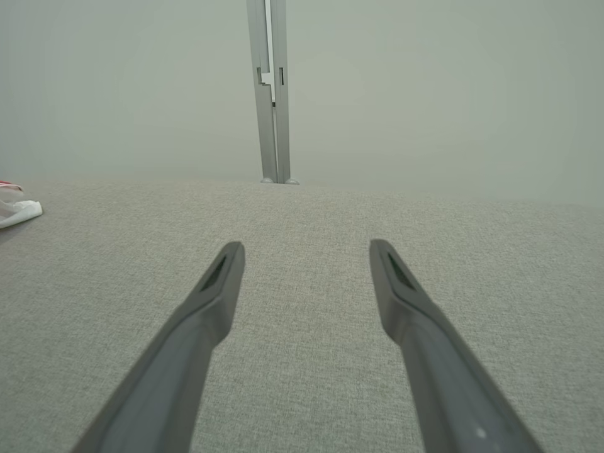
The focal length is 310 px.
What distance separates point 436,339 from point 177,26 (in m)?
0.812

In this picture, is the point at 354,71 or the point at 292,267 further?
the point at 354,71

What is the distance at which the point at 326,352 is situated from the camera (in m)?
0.219

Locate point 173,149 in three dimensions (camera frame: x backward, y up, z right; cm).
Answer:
(-82.0, 20.5, -34.2)

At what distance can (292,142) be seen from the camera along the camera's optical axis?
2.505 ft

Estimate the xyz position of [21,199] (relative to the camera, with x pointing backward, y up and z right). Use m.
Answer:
(-0.367, 0.033, -0.346)

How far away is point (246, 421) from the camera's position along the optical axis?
18.3 cm

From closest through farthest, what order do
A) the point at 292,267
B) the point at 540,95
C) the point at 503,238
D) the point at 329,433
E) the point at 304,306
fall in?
the point at 329,433 < the point at 304,306 < the point at 292,267 < the point at 503,238 < the point at 540,95

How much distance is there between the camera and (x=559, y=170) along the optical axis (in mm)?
696

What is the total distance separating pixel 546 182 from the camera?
2.346 ft

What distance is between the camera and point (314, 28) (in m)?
0.632

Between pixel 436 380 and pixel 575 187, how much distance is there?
0.888 metres

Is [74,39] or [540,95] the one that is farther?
[74,39]

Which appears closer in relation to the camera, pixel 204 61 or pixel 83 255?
pixel 83 255

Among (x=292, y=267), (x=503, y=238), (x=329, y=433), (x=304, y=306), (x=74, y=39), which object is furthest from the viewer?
(x=74, y=39)

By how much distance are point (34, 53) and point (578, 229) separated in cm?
114.4

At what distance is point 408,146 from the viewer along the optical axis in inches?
28.49

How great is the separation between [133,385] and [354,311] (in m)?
0.205

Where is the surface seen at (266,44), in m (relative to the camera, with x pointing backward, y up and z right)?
(-0.661, 0.390, -0.076)

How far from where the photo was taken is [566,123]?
0.645 m

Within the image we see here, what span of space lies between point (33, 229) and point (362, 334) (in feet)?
1.296

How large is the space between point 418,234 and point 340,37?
494 mm

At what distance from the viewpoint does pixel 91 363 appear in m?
0.213
